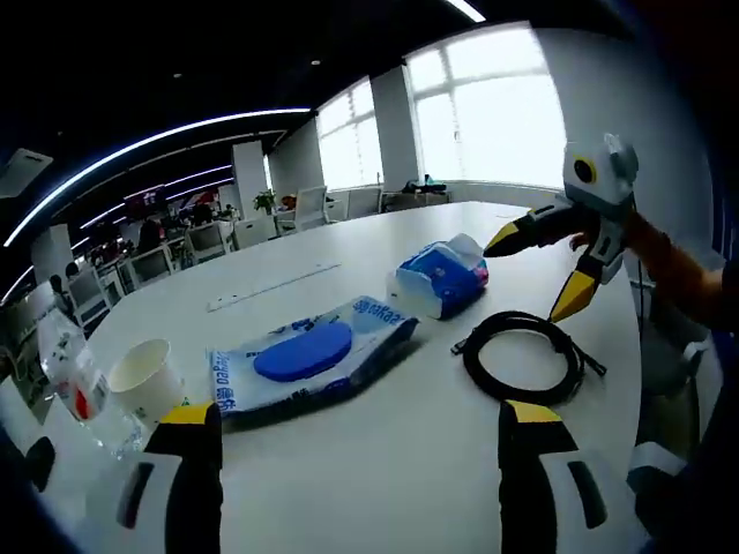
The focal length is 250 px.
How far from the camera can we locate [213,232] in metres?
2.13

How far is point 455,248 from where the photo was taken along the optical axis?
12.60 inches

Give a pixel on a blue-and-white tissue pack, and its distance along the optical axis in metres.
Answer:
(439, 277), 0.299 metres

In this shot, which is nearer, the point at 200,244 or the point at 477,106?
the point at 477,106

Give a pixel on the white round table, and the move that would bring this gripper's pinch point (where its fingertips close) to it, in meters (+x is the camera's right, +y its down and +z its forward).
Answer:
(381, 463), offset (0.013, 0.067, 0.014)

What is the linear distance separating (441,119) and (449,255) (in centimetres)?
256.6

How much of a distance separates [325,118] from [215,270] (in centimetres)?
417.6

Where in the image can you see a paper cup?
[144,379]

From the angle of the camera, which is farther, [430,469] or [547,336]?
[547,336]

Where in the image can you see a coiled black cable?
(521, 352)

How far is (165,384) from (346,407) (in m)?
0.15

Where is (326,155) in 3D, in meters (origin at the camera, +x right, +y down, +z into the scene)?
(-0.710, -2.460, 3.832)

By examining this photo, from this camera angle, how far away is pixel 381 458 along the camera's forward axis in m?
0.14

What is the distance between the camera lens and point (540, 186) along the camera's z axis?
148.4 cm

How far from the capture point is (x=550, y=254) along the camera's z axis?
471mm

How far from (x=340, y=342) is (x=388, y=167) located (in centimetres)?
302.1

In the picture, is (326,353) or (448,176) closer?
(326,353)

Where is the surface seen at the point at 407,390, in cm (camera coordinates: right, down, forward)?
(3.6, 8.6, 20.0)

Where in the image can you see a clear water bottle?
(68, 381)

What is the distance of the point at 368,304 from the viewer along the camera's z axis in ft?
0.96

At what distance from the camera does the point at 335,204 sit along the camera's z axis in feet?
9.38

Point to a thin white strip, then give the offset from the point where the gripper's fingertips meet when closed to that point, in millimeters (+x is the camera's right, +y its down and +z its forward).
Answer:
(270, 284), offset (-194, -68, 353)

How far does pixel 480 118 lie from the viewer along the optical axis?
5.503 feet
